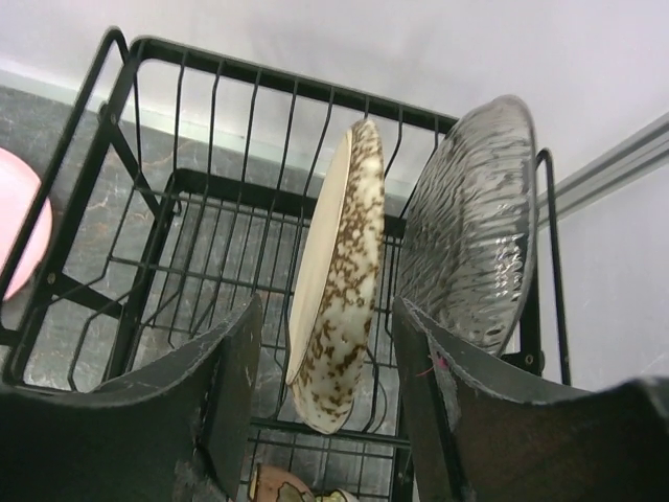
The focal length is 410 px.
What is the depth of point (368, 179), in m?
0.170
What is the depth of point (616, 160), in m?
0.422
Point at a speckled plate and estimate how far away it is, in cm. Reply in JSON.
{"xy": [336, 288], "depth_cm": 15.5}
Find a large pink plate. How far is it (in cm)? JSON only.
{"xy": [19, 182], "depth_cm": 42.8}
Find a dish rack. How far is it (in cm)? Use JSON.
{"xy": [222, 234], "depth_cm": 46.7}
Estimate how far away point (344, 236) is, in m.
0.162
